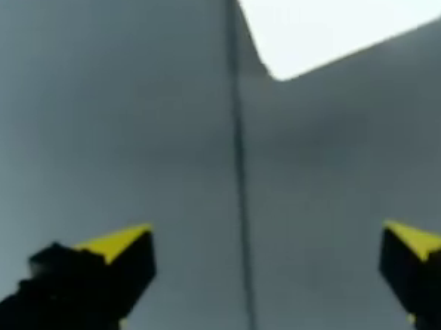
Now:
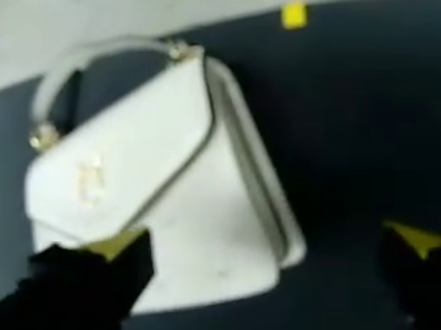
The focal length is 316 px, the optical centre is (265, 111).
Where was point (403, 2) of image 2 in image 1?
out of view
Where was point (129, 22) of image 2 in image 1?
out of view
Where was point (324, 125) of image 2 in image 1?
out of view
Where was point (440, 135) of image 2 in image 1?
out of view
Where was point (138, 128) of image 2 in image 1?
out of view
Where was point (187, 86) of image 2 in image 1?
out of view
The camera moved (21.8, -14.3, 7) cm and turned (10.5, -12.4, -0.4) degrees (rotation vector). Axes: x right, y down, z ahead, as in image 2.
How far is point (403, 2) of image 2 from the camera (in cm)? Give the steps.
Same point in image 1: out of view, so can't triangulate
Depth by eye: about 18.9 cm
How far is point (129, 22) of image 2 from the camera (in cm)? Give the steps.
Same point in image 1: out of view, so can't triangulate
Depth by eye: about 124.0 cm
